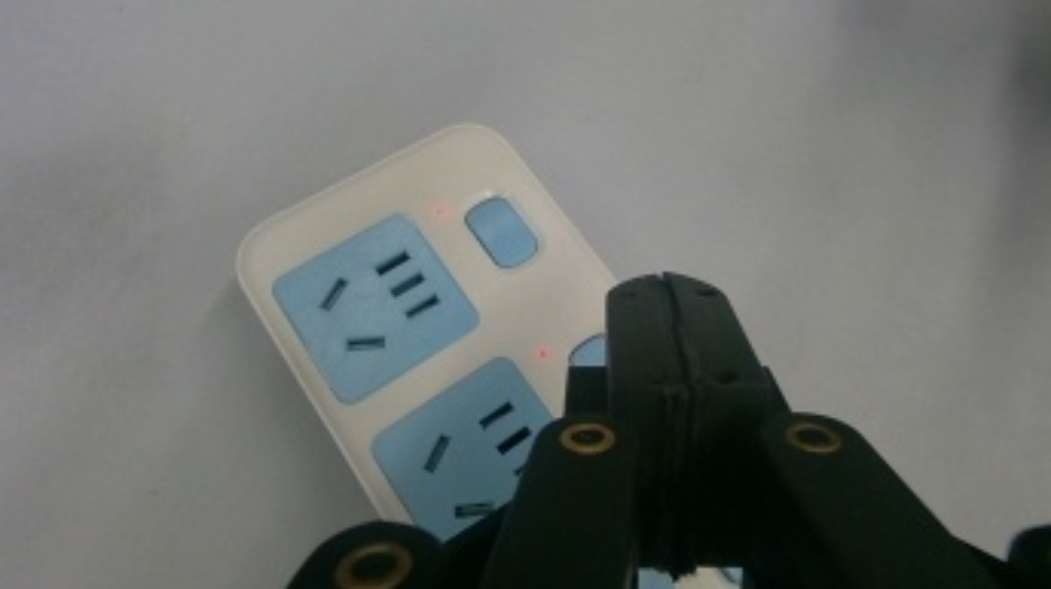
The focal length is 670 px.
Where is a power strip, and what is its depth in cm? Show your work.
Position in the image: (303, 248)
Endpoints: (313, 405), (586, 242)
Span in the image = √((586 - 313)² + (405 - 242)²) = 318 px
Real span ≈ 6.9 cm
Distance = focal length · real span / span in the image = 670 · 6.9 / 318 = 14.5 cm
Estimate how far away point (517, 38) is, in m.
0.214
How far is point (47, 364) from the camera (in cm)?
16.1
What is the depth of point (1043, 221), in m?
0.213
